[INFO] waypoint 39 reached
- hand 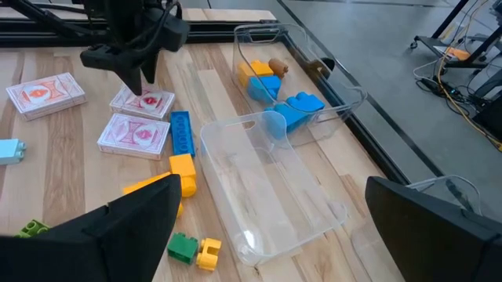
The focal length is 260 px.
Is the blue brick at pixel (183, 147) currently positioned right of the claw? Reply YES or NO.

NO

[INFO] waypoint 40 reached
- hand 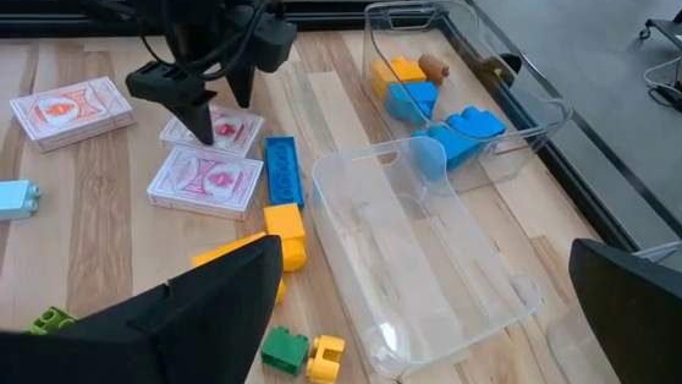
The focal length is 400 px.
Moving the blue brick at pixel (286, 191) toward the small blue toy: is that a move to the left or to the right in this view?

left

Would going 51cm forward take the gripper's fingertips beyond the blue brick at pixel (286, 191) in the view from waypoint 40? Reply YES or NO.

YES

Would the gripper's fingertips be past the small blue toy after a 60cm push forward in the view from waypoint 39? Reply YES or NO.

YES

